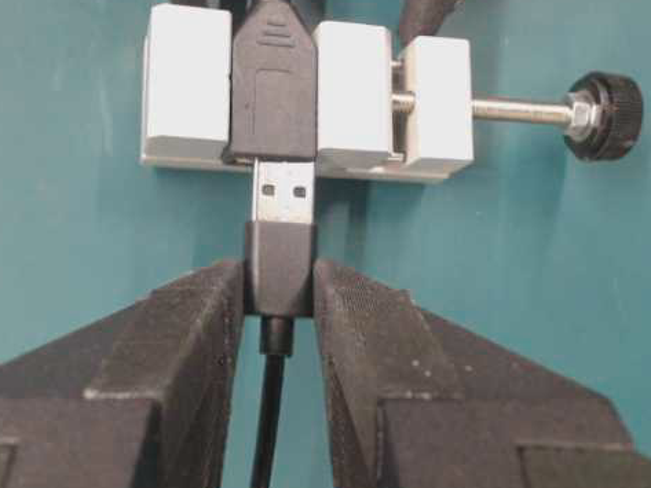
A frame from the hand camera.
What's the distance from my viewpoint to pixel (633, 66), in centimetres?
22.3 centimetres

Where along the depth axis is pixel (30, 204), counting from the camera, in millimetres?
180 millimetres

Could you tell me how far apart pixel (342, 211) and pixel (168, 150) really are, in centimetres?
4.3 centimetres

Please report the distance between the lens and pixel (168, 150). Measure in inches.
6.9 inches

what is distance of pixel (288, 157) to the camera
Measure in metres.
0.174 metres

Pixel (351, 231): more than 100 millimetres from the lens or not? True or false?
true

